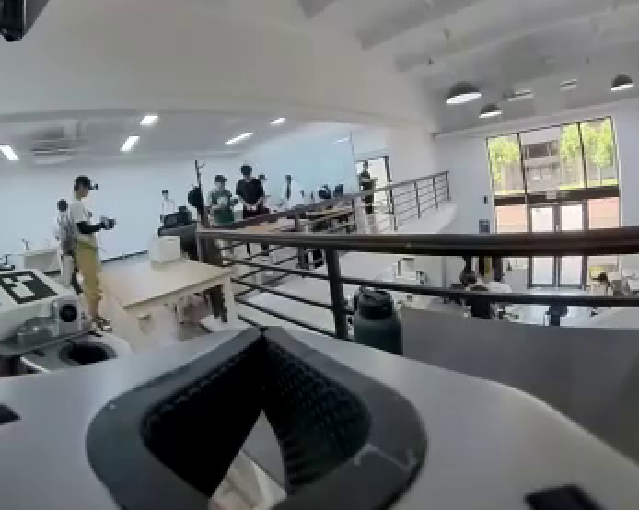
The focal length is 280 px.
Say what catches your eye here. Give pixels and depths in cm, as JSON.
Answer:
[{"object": "black railing", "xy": [507, 238], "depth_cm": 85.9}]

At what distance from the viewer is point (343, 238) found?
1298 mm

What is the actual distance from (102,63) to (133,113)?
19.36 inches

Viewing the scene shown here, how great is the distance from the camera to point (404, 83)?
4.652m

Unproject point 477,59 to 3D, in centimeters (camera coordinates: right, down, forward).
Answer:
(300.5, -327.2, 400.4)

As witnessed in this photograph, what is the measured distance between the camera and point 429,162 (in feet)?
17.890

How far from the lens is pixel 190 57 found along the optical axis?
1.943 m

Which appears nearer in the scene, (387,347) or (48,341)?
(48,341)

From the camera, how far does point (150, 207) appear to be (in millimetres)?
4755

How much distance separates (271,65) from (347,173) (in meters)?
2.644

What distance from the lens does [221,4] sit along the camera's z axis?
1.968 m

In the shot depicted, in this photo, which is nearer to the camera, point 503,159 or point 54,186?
point 54,186

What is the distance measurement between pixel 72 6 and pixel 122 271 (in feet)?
7.512

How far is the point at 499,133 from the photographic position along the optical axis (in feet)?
16.216

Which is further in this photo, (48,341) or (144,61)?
(144,61)

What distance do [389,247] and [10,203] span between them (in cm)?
637.9

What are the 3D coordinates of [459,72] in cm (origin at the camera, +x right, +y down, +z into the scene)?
(284.9, -331.5, 448.4)

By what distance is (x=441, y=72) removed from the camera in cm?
450.5
